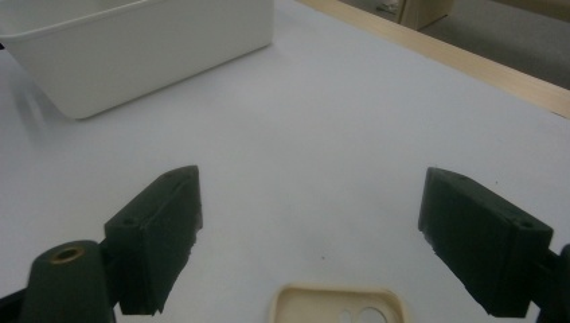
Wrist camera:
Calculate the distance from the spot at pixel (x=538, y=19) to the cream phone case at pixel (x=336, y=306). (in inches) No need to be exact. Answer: Straight line: 99 inches.
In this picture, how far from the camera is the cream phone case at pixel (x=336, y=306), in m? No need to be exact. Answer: About 0.18 meters from the camera.
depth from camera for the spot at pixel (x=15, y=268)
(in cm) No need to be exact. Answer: The camera is 20 centimeters from the spot at pixel (x=15, y=268).
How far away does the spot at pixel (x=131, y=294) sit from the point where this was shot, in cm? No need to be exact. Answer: Maybe 7 centimeters.
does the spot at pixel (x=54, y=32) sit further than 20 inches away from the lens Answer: Nope.
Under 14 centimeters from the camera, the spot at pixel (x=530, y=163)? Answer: Nope.
